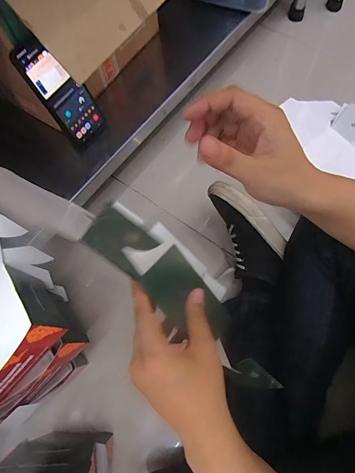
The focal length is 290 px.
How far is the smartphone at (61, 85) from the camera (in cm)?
45.5
